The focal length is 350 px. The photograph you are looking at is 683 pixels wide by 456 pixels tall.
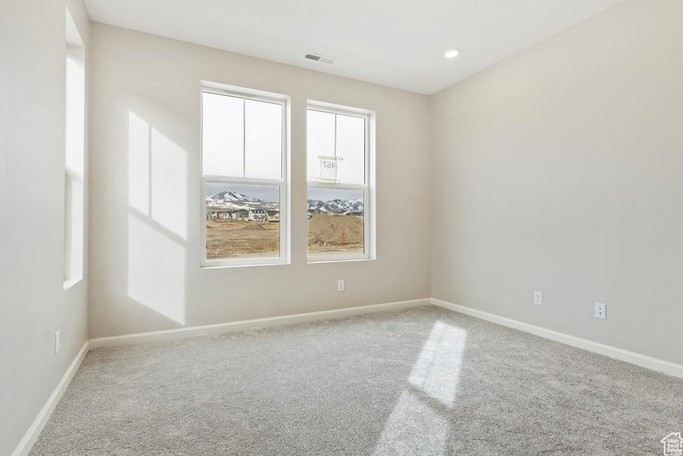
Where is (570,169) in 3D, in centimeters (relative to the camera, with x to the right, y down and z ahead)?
(195, -50, 301)

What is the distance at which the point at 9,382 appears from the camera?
1378mm

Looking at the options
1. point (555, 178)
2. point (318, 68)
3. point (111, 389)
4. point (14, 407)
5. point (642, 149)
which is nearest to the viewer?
point (14, 407)

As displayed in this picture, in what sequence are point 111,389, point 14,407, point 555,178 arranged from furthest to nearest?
point 555,178 > point 111,389 > point 14,407

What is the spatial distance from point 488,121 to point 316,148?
1.87 metres

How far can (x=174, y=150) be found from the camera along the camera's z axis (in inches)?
122

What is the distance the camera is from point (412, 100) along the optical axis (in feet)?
14.5

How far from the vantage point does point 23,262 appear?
4.97ft

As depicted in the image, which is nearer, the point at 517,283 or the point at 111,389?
the point at 111,389

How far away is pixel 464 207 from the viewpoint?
13.3 ft

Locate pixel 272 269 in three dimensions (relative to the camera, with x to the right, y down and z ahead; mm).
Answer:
(-704, 419, 3550)

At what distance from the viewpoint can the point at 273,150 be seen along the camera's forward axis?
369 centimetres

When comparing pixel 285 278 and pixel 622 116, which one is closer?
pixel 622 116

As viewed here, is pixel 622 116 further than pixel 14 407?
Yes

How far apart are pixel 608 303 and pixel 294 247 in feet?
9.05

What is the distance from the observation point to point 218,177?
3362 mm

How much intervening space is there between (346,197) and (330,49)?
1.57 meters

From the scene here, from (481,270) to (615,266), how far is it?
1267mm

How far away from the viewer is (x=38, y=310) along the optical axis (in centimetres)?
170

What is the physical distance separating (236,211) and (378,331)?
182 cm

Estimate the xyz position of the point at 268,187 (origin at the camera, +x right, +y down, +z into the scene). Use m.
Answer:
(-0.77, -0.42, 3.64)

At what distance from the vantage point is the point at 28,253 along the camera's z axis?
1.56 meters

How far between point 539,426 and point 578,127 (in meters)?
2.40
